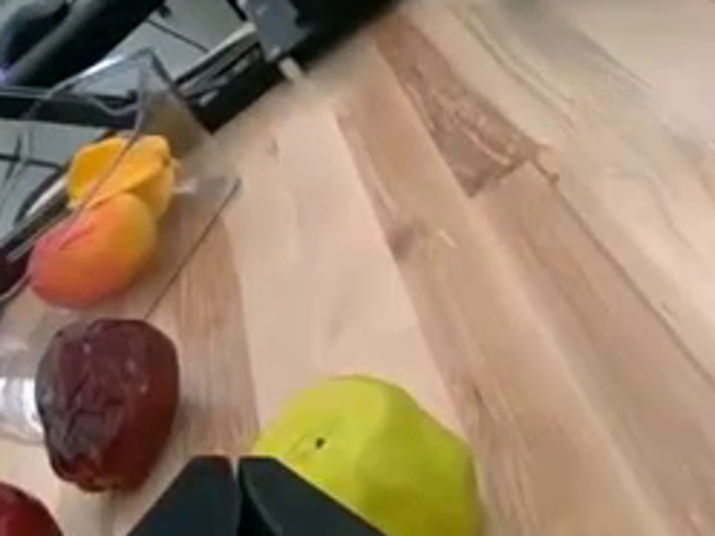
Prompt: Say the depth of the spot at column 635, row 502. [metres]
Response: 0.304 m

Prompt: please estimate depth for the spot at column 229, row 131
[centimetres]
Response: 72.4 cm

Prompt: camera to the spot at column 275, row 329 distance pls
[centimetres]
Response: 48.7 cm

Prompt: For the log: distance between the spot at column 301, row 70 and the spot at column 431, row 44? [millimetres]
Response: 127 mm

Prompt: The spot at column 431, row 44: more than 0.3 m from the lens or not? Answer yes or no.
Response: yes

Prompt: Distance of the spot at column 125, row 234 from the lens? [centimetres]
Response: 58.6 cm

